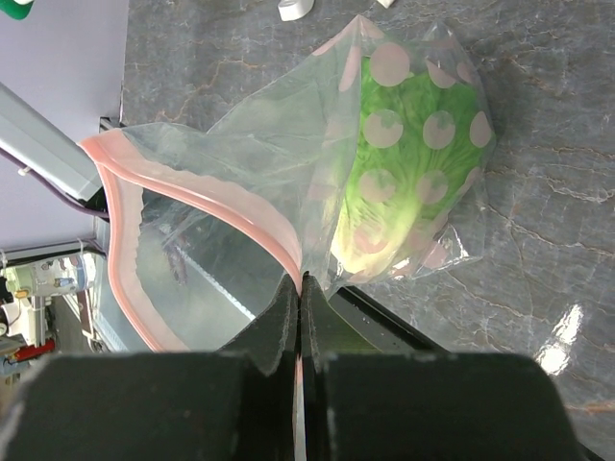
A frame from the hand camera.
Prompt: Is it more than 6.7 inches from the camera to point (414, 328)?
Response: yes

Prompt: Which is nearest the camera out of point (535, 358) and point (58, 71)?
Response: point (535, 358)

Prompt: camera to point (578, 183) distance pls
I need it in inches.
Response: 10.9

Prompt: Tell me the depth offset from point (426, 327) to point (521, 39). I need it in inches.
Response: -3.4

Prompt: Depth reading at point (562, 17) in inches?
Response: 10.6

